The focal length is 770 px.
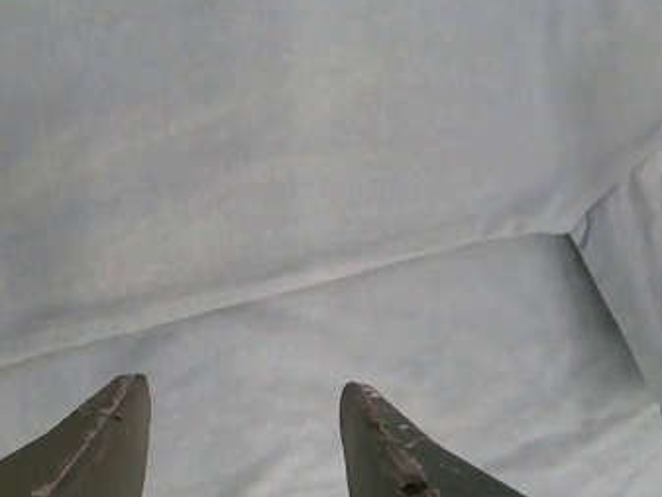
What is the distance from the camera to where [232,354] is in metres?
0.28

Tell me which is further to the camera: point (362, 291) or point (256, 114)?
point (362, 291)

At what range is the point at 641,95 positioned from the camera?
362mm

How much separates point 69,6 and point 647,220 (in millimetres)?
268

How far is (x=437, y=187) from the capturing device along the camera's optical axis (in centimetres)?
31.4

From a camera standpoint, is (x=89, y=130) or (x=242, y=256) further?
(x=242, y=256)

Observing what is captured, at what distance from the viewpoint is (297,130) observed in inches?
11.24

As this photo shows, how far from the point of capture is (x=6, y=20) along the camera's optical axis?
236mm

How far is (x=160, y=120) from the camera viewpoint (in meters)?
0.26

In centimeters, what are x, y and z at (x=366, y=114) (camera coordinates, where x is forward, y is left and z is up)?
(29.9, -1.3, 5.1)

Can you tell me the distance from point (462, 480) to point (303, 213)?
20.0 centimetres

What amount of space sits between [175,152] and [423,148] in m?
0.10

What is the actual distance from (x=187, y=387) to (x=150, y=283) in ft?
0.13

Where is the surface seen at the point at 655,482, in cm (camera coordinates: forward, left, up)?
(39.2, -16.2, -11.7)

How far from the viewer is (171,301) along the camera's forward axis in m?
0.27

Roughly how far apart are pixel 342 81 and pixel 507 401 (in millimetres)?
157

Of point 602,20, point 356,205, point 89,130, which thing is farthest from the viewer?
point 602,20

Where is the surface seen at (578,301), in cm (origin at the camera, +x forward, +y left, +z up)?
(35.6, -11.1, -2.4)

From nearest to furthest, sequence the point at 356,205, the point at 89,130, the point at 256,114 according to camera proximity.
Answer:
1. the point at 89,130
2. the point at 256,114
3. the point at 356,205

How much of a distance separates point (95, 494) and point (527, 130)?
0.27m

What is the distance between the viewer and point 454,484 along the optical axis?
0.306 ft

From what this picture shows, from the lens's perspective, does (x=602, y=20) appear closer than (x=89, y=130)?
No

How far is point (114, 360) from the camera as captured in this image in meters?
0.26
